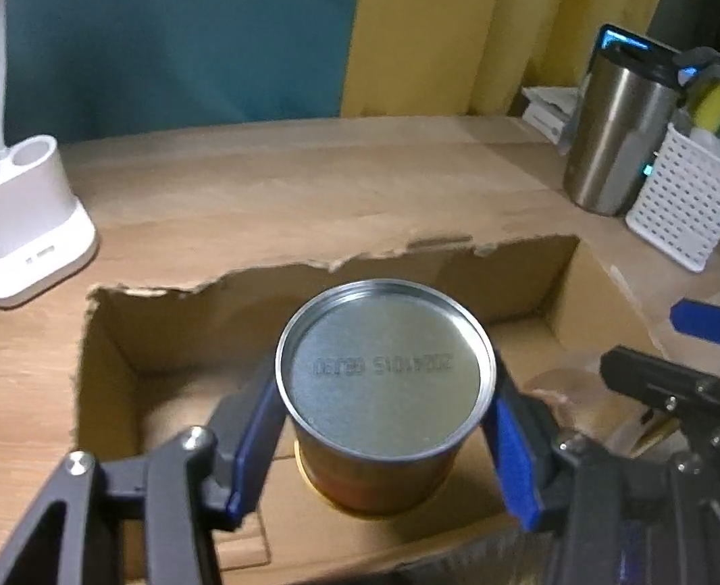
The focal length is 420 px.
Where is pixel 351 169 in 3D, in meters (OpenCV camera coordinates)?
(-0.008, -0.113, 0.370)

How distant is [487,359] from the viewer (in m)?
0.100

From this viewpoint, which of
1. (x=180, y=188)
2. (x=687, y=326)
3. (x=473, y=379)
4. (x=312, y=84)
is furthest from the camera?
(x=312, y=84)

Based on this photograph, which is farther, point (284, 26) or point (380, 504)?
point (284, 26)

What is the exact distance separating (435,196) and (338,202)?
0.284 feet

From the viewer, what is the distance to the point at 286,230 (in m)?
0.304

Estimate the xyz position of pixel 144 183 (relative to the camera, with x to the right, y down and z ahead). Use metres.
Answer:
(-0.195, -0.093, 0.326)

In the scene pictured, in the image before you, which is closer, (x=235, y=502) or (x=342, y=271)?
(x=235, y=502)

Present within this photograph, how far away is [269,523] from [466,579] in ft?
0.296

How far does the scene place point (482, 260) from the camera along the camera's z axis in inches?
8.12

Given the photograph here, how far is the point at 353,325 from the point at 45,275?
0.808 feet

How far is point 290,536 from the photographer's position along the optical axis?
15.9cm

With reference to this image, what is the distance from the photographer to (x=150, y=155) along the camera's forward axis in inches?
14.11

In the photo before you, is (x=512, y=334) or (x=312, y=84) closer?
(x=512, y=334)

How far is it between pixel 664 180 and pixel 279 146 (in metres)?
0.374

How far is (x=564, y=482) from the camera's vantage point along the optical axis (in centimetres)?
6.8

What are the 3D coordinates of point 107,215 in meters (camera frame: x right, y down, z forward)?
(-0.209, -0.058, 0.291)

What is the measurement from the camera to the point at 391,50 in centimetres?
38.7

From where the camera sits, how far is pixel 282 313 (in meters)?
0.193

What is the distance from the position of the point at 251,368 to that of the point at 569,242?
19.0cm

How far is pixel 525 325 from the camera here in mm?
250

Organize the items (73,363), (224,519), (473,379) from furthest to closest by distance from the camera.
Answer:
(73,363), (473,379), (224,519)

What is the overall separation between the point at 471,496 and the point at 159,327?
167mm
